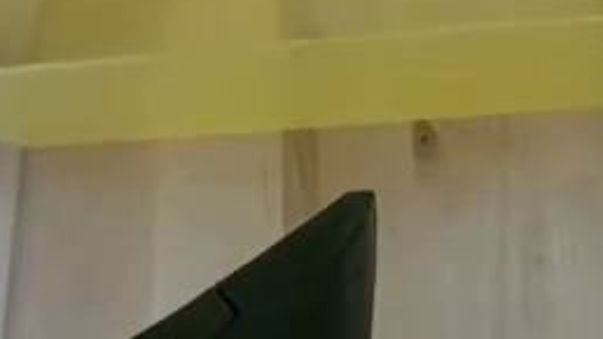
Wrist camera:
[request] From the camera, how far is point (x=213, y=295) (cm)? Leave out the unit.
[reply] 7.7
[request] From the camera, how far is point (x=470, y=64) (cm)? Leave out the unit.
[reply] 20.4
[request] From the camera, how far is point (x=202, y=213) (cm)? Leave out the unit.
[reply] 27.5
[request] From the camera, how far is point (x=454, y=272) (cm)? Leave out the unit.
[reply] 23.7
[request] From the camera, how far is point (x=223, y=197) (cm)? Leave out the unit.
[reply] 27.4
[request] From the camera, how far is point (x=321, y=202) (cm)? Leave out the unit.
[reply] 26.2
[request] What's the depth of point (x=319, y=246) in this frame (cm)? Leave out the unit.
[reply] 8.8
